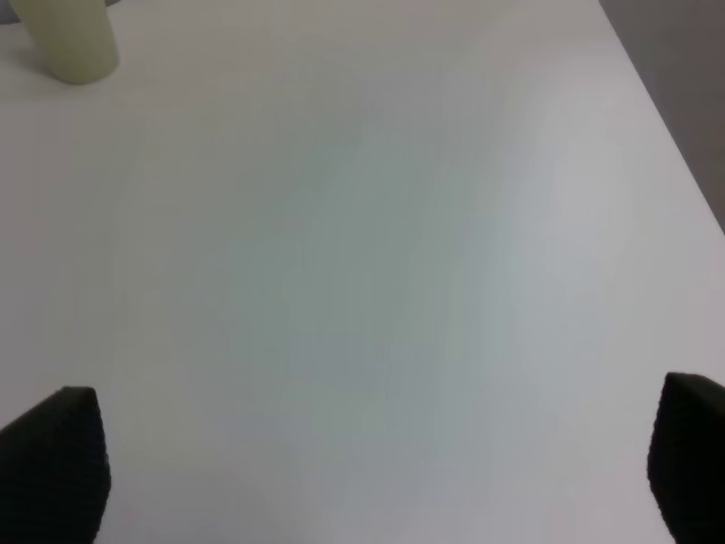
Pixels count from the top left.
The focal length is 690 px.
In this photo, of point (227, 41) and point (148, 357), the more distant one is point (227, 41).
Depth-wise, point (414, 139) exceeds point (129, 236) by 67 millimeters.
Seen from the camera, point (614, 152) lies at a depth of 484 millimeters.
The range from the camera to point (605, 112) is 512 millimeters.
The camera is separated from point (14, 26) by 550 millimeters.
